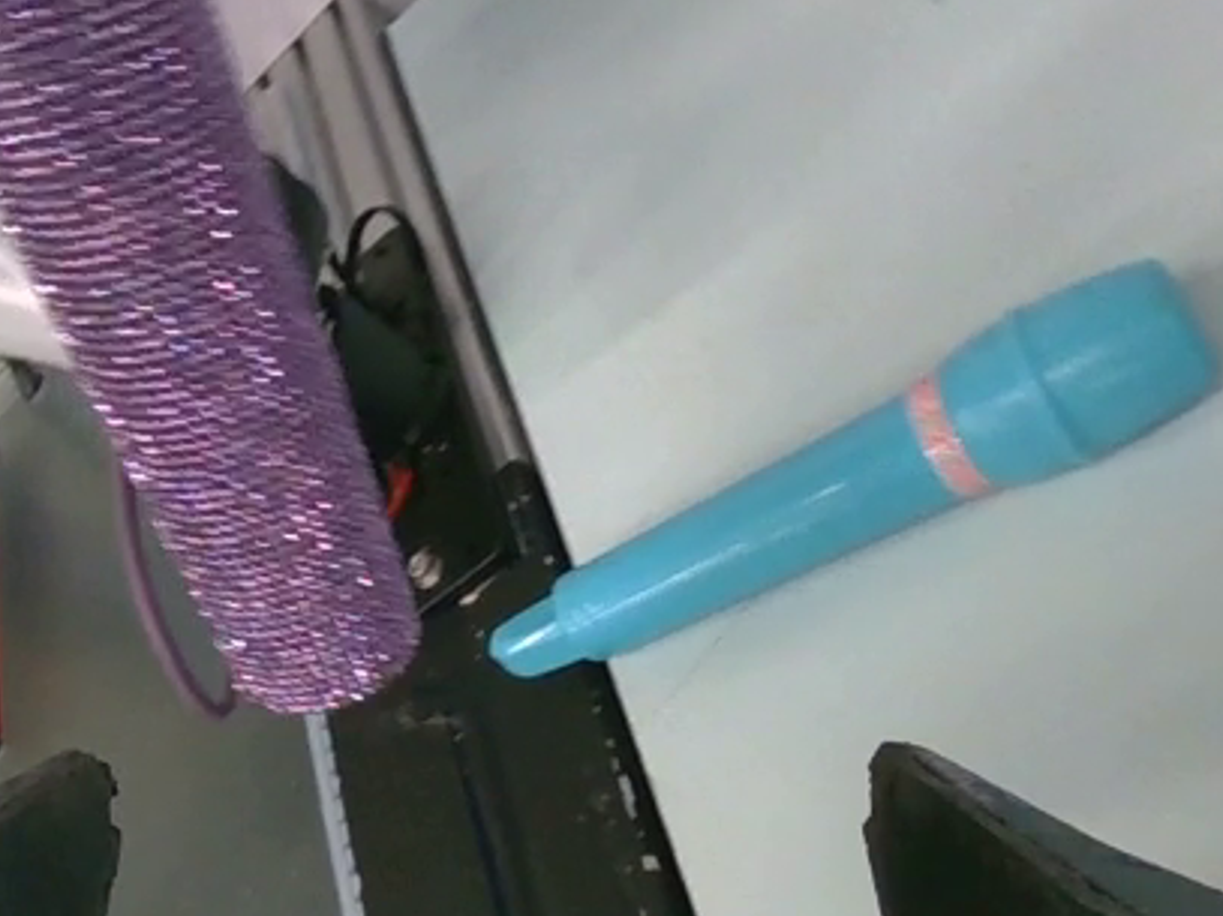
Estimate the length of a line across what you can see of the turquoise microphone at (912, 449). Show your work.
Real size: about 23.2 cm
Edge pixels: (492, 641), (1195, 321)
Size in pixels = sqrt((1195 - 492)^2 + (641 - 321)^2) = 772 px
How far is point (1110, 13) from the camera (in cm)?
39.9
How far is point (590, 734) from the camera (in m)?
0.437
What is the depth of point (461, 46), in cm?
62.9
